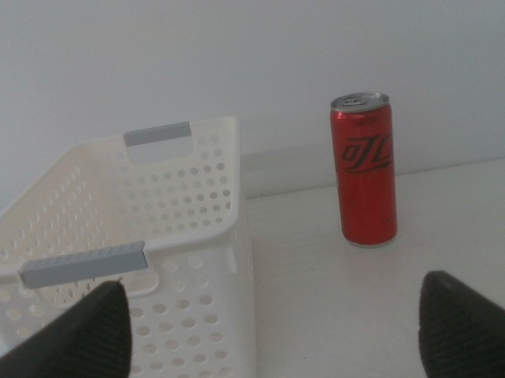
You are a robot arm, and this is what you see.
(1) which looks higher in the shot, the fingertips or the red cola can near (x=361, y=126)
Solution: The red cola can near (x=361, y=126).
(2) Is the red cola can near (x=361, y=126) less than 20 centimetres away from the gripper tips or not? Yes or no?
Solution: No.
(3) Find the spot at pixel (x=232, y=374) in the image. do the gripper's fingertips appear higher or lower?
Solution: Higher.
